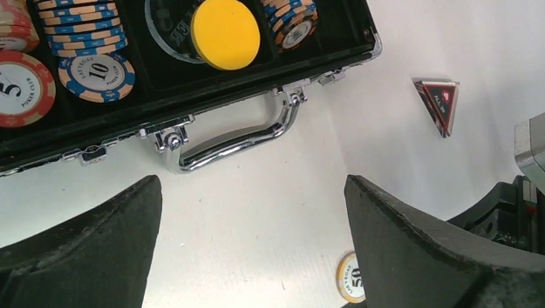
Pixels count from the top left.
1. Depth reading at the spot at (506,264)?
about 6.4 centimeters
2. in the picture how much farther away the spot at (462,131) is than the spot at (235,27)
about 18.4 centimeters
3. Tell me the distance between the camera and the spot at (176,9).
about 23.3 centimeters
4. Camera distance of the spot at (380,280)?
about 11.2 centimeters
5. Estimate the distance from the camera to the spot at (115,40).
about 19.4 centimeters
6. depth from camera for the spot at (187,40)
about 23.7 centimeters
